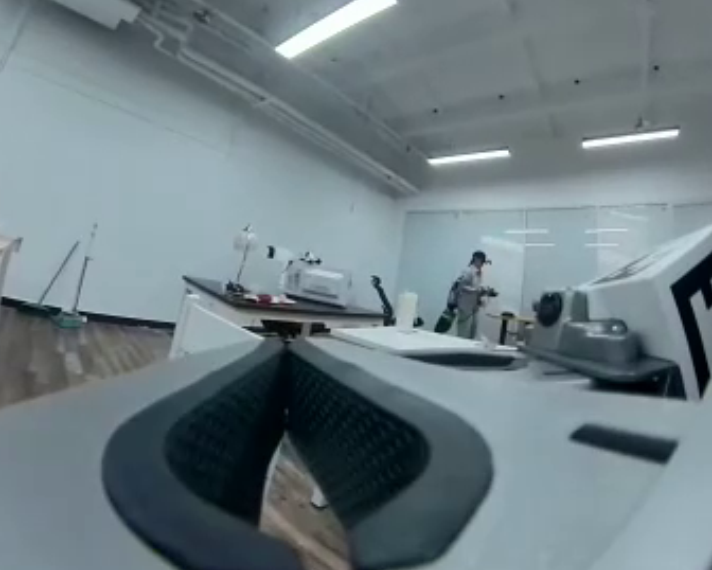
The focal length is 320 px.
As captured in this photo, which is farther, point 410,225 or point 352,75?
point 410,225

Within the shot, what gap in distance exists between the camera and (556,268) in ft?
16.20

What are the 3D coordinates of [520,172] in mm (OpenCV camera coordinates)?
(2941, -1784, 5267)

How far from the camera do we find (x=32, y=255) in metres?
2.03

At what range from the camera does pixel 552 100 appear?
3882mm

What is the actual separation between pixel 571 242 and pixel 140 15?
641.4cm

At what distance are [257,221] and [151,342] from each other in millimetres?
1966

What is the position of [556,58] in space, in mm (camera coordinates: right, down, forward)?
(2700, -2579, 3180)

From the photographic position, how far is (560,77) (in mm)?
3543

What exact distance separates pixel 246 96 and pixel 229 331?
345.9cm

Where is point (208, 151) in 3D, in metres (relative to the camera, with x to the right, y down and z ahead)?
(-1.689, -1.497, 3.195)

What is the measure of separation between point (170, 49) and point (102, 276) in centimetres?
250.2

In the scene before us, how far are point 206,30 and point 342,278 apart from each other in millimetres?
3261

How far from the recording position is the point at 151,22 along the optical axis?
1.86 m

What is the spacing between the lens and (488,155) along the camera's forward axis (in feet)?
14.25

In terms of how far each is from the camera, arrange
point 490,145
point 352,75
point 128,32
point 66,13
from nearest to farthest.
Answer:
1. point 66,13
2. point 128,32
3. point 352,75
4. point 490,145

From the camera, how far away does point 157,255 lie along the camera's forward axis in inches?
118.02

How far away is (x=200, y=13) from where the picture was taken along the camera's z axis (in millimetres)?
1780

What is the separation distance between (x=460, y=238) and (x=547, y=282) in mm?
1628

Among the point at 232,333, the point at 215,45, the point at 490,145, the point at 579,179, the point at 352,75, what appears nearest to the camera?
the point at 232,333

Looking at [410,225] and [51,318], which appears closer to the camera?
[51,318]

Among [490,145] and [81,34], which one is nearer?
[81,34]

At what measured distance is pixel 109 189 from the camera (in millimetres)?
2443
